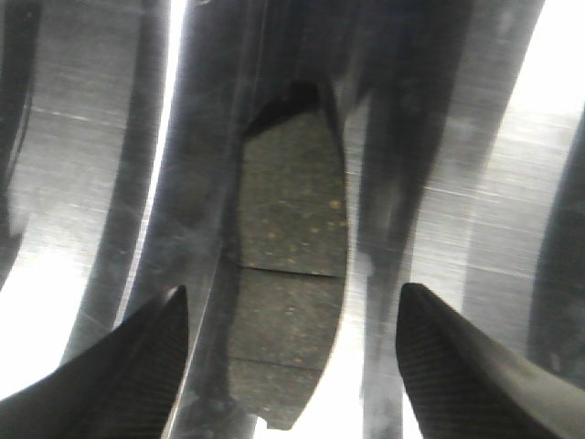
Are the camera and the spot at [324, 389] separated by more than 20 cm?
nope
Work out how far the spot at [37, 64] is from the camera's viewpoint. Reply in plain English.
Around 15.0 cm.
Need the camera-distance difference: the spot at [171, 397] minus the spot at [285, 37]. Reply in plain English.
Approximately -2.7 cm.
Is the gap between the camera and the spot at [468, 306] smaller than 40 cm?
yep
